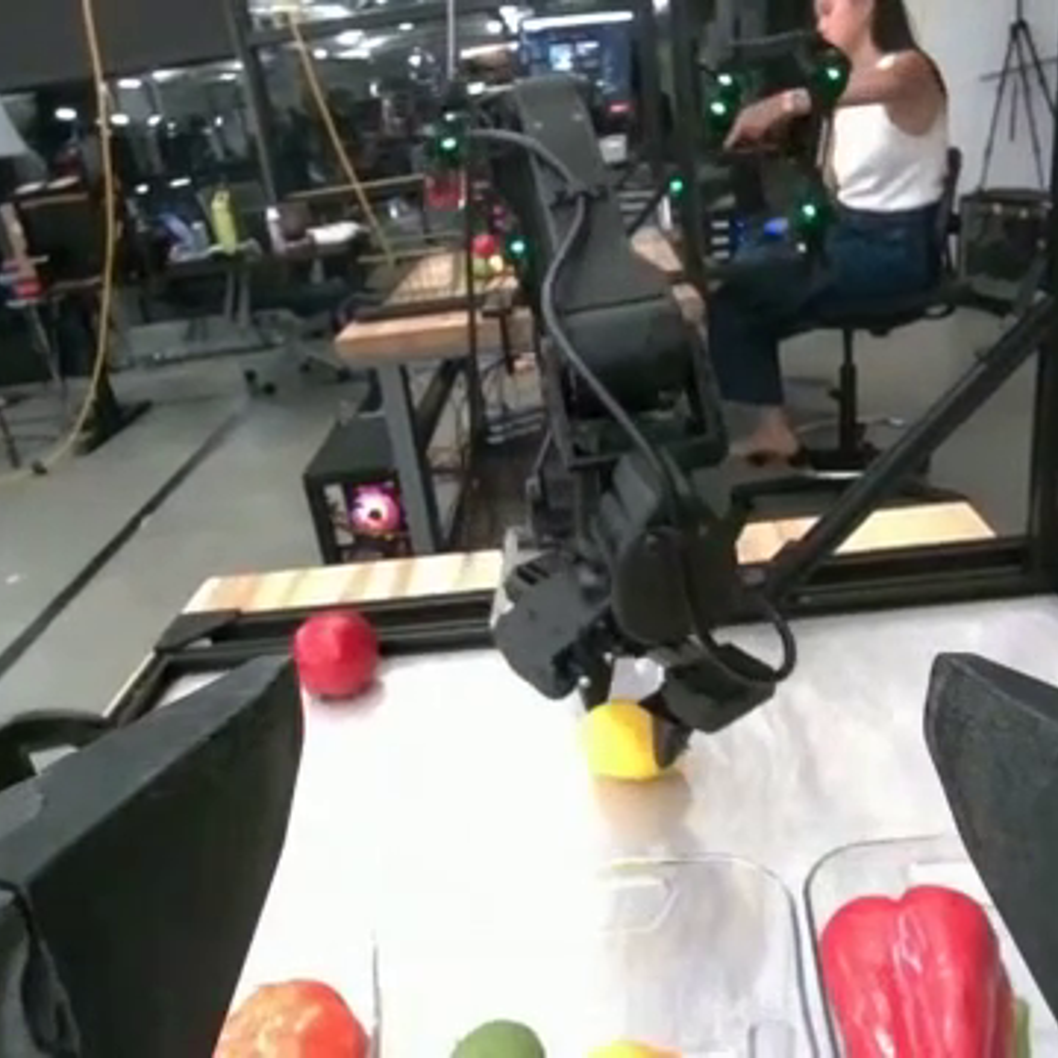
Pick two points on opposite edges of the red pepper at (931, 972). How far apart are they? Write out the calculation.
Actual span ≈ 6.3 cm
Edges: (821, 972), (1003, 972)
Span in pixels = 1003 − 821 = 182 px
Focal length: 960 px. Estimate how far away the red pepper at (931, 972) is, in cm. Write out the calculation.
Distance = focal length × actual span / span in pixels = 960 × 6.3 / 182 = 33.2 cm
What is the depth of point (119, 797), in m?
0.071
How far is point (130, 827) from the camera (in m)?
0.070
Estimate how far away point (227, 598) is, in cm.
93.4
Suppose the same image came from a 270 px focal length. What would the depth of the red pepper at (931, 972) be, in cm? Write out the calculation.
Distance = focal length × actual span / span in pixels = 270 × 6.3 / 182 = 9.3 cm
